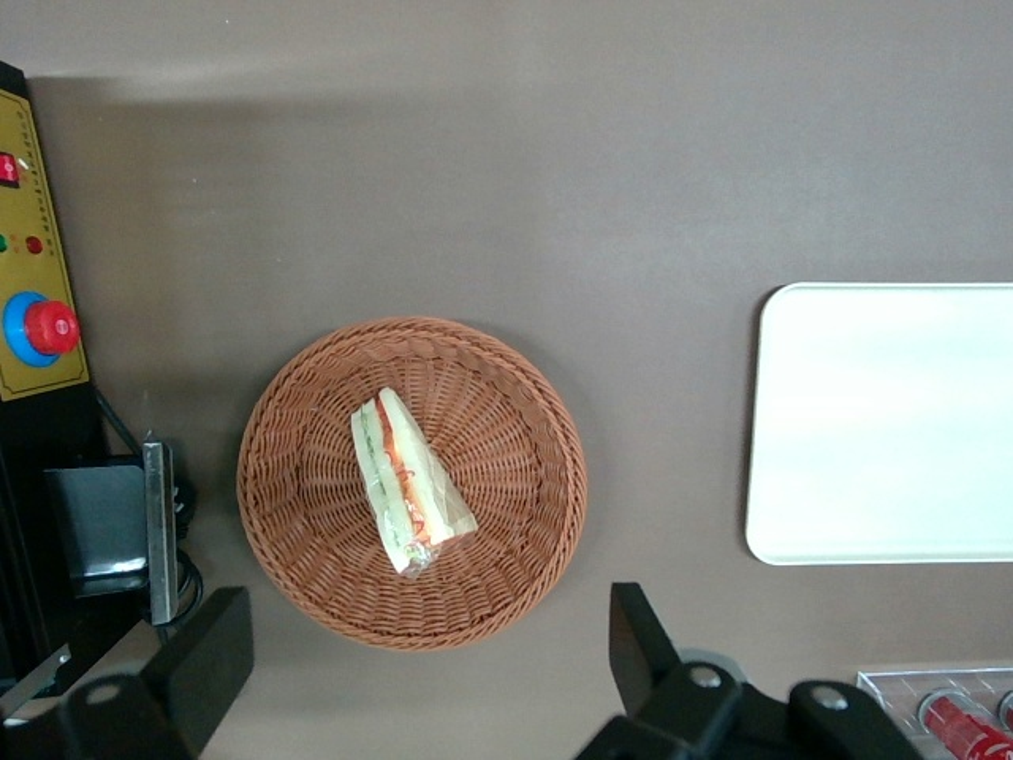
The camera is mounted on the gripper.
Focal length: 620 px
the round reddish-brown basket at (299,539) width: 11 in
